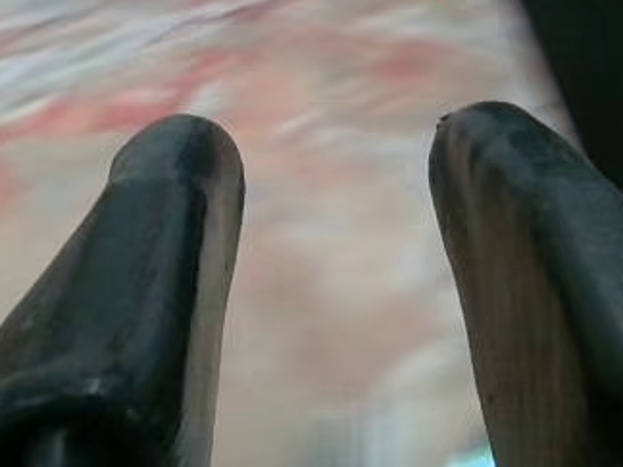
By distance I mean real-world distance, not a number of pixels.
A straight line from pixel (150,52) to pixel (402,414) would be 272 millimeters long.
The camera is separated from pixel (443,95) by 342 millimeters.
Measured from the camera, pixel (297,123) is 330 millimeters away.
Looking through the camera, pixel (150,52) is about 406 millimeters away.
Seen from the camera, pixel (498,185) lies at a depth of 79 millimeters.
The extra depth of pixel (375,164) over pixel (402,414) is 99 millimeters.
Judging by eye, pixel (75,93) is 373 millimeters from the camera.
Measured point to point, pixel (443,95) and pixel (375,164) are 64 millimeters apart.
